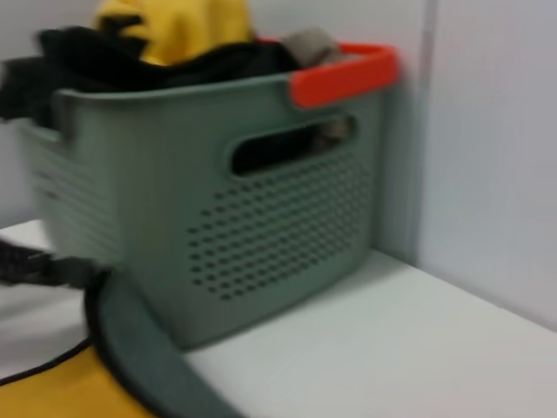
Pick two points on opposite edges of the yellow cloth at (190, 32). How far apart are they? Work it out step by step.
Physical span: about 12.1 cm
Edge pixels: (122, 32), (251, 32)
Apparent span = 251 - 122 = 129 px
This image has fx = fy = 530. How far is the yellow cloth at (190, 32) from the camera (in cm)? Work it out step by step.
Depth = focal length * physical span / apparent span = 530 * 12.1 / 129 = 49.7 cm
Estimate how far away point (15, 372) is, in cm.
39.9
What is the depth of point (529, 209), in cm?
41.3
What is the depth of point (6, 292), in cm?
50.4
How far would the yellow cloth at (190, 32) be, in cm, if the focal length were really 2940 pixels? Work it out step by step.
Depth = focal length * physical span / apparent span = 2940 * 12.1 / 129 = 275.8 cm
